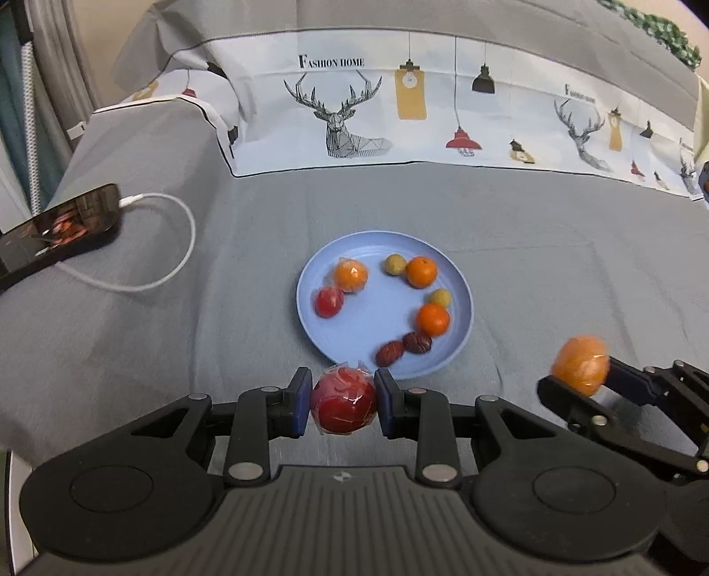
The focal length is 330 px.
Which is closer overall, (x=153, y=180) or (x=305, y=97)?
(x=153, y=180)

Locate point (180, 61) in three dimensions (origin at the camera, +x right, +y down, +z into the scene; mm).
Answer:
(-328, -463, 468)

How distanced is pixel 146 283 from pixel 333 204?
317 mm

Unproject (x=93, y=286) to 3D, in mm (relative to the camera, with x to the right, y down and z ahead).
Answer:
(-205, -7, 210)

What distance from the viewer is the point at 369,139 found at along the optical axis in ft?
1.92

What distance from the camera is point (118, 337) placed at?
0.21 m

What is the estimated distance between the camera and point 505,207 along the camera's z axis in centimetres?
50.2

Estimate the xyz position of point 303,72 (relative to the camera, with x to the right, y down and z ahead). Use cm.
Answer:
(-8.1, -42.9, 52.5)

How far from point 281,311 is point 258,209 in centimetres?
19.2

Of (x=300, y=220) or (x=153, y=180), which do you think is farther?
(x=300, y=220)

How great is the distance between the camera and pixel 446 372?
339mm

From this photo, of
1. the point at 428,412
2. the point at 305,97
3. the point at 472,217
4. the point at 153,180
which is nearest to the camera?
the point at 428,412

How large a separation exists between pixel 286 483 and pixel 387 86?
68.6 cm

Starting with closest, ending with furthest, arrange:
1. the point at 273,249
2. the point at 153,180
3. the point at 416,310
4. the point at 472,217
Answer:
the point at 153,180
the point at 416,310
the point at 273,249
the point at 472,217

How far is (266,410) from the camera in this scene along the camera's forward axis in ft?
0.32

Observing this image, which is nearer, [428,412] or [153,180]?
[428,412]

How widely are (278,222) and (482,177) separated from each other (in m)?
0.38

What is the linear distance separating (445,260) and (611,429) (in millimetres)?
313

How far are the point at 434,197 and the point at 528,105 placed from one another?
1.314 ft

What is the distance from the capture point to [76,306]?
0.642ft

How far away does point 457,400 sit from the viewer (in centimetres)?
32.0

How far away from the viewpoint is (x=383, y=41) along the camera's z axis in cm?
50.5

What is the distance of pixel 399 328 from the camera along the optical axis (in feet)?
1.20
